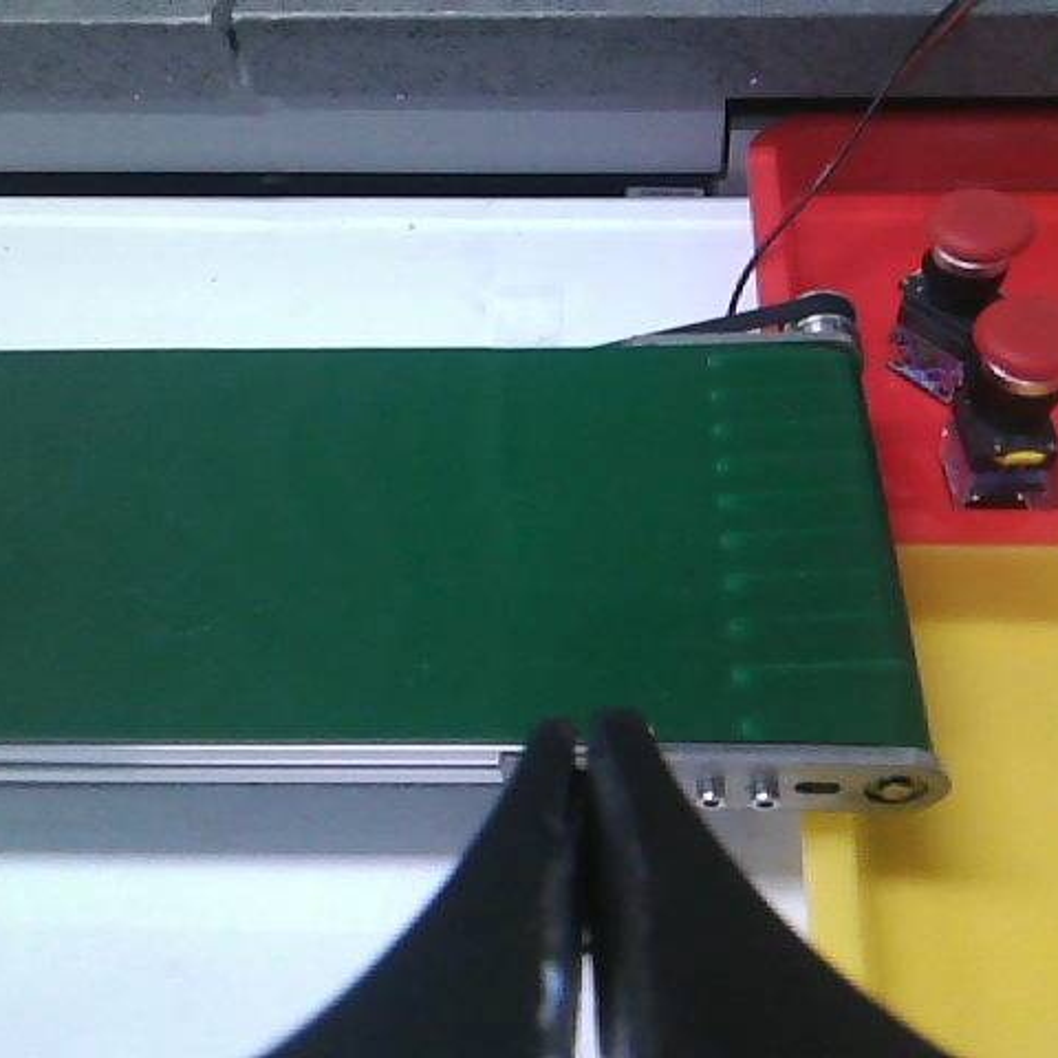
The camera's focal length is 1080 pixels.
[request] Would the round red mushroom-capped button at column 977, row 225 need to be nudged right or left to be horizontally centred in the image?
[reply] left
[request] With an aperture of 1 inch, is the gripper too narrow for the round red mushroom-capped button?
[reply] yep
